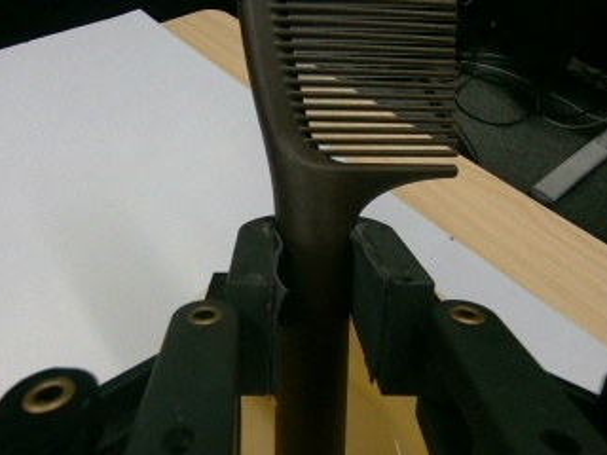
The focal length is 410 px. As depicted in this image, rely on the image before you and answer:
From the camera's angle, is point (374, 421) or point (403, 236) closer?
point (374, 421)

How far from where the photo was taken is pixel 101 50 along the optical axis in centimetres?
37.7

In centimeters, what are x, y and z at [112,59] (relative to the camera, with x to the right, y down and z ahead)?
(-17.6, -15.5, 36.8)

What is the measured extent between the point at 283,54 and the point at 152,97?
296 mm

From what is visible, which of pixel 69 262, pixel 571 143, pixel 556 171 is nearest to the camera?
pixel 69 262

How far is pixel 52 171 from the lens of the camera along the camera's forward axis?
27.5 centimetres

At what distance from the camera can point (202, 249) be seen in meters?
0.244

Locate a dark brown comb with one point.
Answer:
[342,141]

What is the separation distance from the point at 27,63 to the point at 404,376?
16.76 inches

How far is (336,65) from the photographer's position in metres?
0.078

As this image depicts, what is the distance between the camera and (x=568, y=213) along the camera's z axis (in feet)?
3.914

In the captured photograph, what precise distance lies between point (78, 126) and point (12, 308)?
0.157 meters

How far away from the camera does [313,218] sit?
8.0 cm

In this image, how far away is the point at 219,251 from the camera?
245 mm

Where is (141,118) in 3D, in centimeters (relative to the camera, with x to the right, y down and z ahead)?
(-12.9, -8.6, 31.8)

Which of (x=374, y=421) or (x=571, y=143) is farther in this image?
(x=571, y=143)

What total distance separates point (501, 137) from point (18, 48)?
1.380 metres

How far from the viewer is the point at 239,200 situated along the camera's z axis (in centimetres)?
27.1
